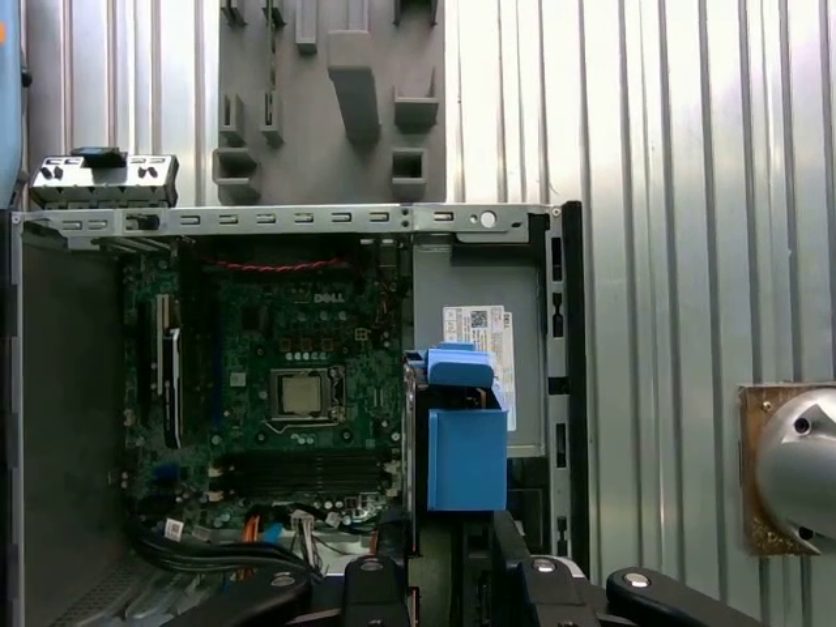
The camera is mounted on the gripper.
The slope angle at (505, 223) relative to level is 4°.
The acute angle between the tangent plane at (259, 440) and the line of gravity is 88°.
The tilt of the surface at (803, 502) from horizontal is 69°.
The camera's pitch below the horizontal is 87°.
